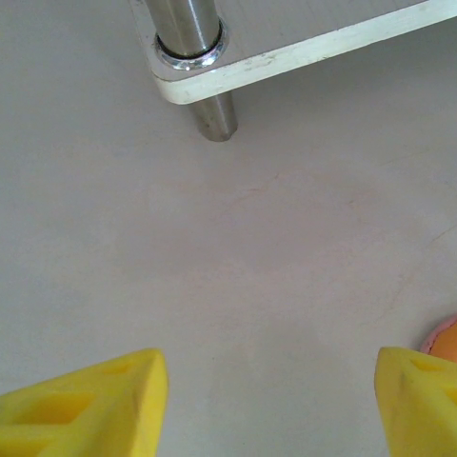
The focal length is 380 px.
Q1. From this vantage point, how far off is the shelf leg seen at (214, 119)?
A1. 196 mm

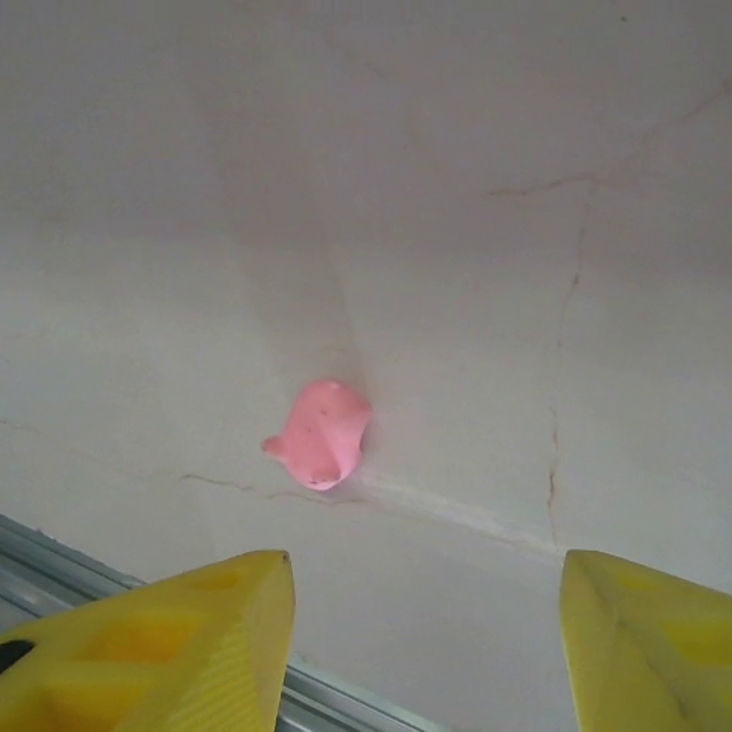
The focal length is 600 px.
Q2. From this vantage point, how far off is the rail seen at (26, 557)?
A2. 328 mm

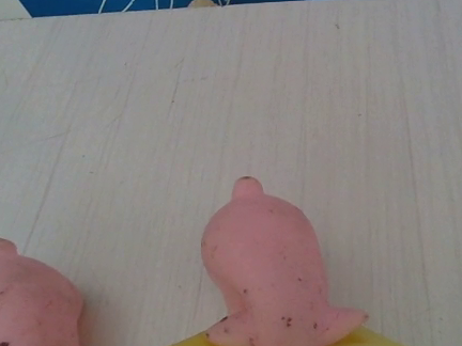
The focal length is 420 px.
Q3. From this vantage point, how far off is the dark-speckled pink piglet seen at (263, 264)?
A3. 78 mm

